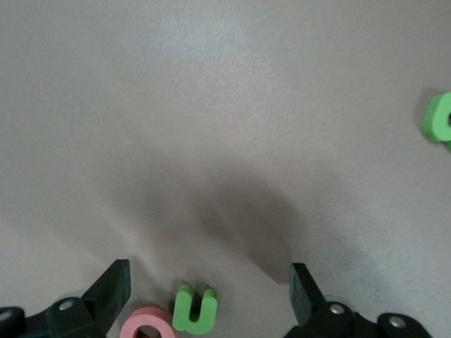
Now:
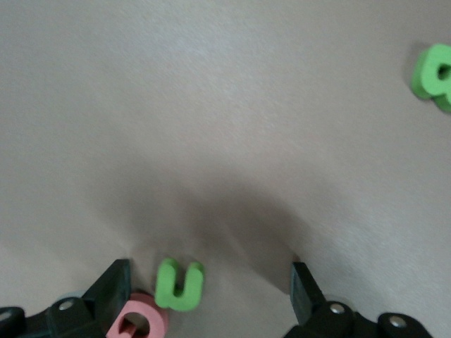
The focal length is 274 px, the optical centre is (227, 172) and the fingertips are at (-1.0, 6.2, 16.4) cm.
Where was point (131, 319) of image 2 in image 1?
[145, 331]
